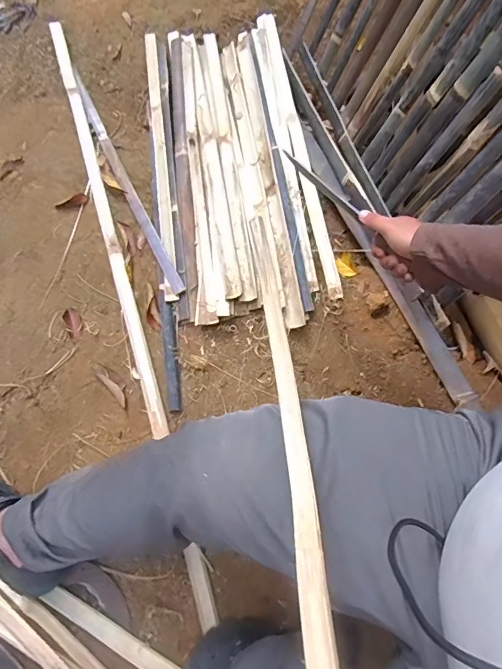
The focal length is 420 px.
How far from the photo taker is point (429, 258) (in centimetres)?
56.5

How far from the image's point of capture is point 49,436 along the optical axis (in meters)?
0.864

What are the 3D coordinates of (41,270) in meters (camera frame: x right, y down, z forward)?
(-0.488, -0.150, 0.972)

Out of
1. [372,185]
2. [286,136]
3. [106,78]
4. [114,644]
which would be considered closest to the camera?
[114,644]

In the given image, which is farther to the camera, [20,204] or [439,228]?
[20,204]

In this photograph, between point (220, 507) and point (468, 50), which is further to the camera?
point (468, 50)

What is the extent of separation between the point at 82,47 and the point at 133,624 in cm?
147.5

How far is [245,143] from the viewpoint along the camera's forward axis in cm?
107.7

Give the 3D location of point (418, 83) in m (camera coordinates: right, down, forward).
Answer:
(0.336, -0.504, 0.836)

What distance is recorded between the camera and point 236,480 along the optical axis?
45.1cm

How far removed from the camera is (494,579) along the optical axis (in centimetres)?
30.7

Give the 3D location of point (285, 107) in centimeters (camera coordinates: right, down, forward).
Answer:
(9.2, -60.1, 110.1)

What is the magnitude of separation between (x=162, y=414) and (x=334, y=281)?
475mm

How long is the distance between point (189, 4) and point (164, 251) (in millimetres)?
910

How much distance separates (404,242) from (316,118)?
0.640 metres

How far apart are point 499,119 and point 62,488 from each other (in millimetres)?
936

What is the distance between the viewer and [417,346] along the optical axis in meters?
0.884

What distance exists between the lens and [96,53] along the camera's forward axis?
1.224 m

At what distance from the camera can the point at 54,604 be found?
73.5 centimetres

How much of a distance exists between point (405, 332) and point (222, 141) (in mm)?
671

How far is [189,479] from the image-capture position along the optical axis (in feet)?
1.509

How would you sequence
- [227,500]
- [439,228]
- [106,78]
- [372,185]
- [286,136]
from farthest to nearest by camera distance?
[106,78]
[286,136]
[372,185]
[439,228]
[227,500]

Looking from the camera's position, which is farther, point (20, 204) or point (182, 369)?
point (20, 204)
